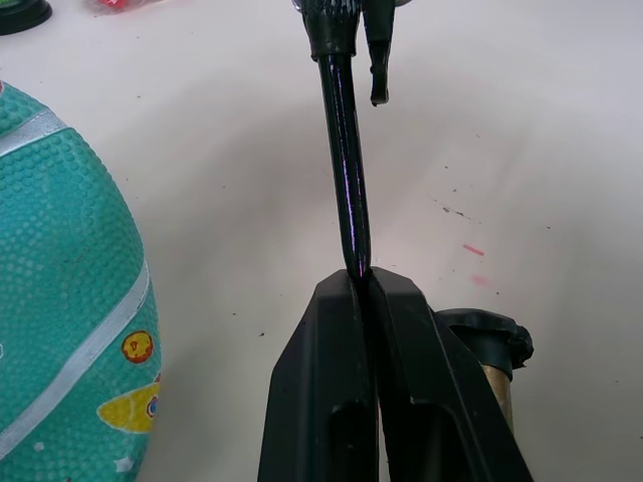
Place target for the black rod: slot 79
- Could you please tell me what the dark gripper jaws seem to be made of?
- Probably black plastic
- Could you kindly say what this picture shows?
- It shows a black gripper at a slim, shiny black rod above a whitish surface, with a teal patterned object to the left.
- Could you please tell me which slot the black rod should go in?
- Slot 79
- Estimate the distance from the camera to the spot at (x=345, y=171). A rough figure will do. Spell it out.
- Nine centimetres
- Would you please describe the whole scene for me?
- Two black gripper jaws reach in from the bottom and are closed on or lined up with a thin, glossy black rod over a whitish surface with small dark specks and a few reddish marks. On the left is a teal, textured object with pale stripes and colourful yellow and red decorations. At the lower right, a black-topped item with a tan body is partly hidden behind the jaws.
